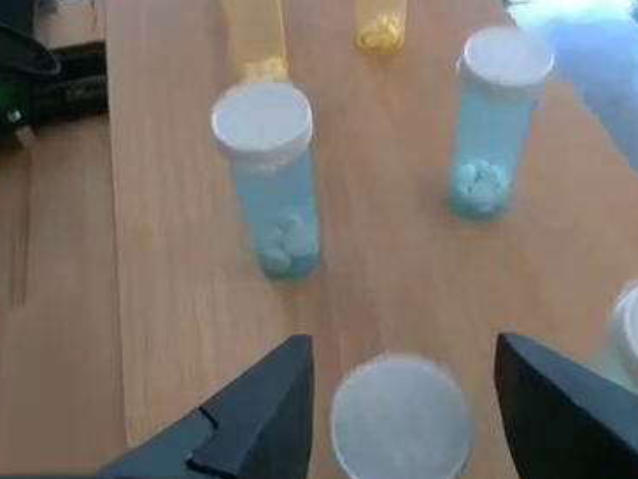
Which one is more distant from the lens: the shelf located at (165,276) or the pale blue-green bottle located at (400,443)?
shelf
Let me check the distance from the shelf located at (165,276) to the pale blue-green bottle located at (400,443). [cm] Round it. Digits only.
12
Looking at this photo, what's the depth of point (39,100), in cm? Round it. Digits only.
46
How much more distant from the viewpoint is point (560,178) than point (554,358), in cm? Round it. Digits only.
12
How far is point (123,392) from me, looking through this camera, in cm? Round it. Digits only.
17
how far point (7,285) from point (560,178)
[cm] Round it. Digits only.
34
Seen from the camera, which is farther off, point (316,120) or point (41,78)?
point (41,78)
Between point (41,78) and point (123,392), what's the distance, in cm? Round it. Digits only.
37
